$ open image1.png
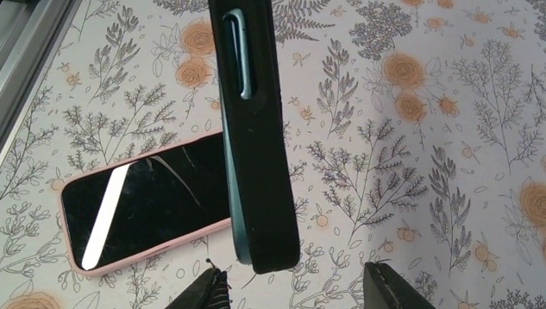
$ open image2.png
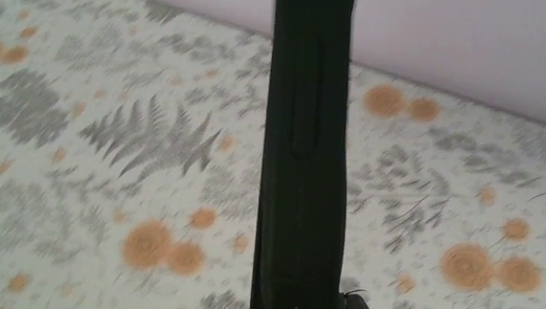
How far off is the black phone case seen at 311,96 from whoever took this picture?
7.2 cm
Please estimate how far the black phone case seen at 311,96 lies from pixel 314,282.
2.9 cm
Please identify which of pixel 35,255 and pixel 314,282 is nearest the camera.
pixel 314,282
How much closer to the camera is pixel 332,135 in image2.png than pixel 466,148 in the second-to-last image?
25.2 cm
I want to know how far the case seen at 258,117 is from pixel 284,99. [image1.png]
25.4 cm
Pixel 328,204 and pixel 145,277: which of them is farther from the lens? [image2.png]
pixel 145,277
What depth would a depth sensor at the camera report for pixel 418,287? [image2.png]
35.1 cm
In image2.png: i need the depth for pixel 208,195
43.1 cm
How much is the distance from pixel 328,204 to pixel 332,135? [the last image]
1.1 cm
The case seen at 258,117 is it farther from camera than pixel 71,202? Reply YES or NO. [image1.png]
NO
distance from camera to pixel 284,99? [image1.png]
33.1 cm
